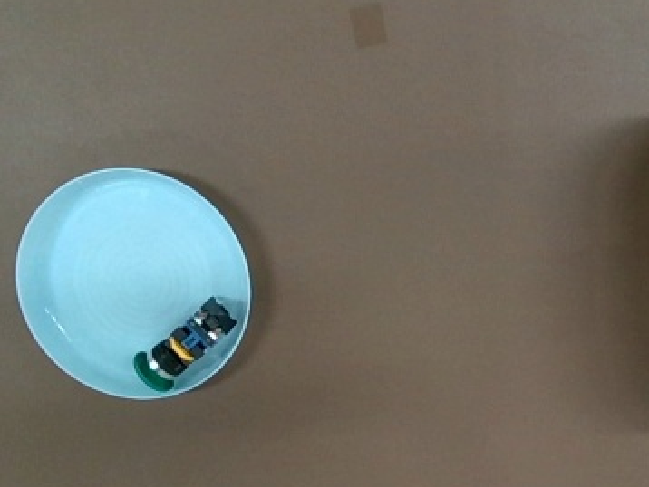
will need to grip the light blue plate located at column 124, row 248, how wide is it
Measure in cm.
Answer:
Around 18.6 cm across.
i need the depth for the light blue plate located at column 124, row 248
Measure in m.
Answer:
Around 0.560 m.
